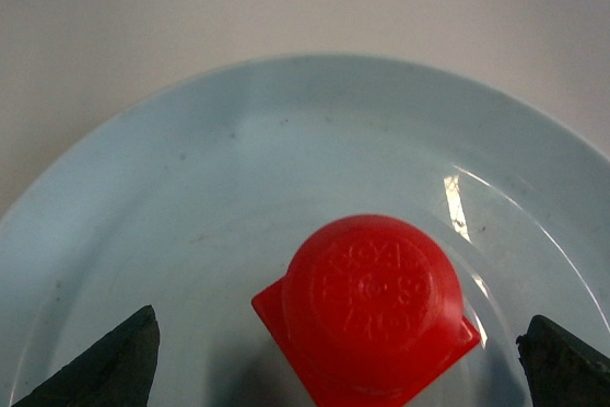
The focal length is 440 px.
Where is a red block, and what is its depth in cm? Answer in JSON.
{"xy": [370, 320], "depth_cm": 7.3}
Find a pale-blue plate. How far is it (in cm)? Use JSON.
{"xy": [161, 195], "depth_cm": 13.0}
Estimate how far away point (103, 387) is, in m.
0.075
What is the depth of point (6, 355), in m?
0.109
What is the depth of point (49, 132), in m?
0.153
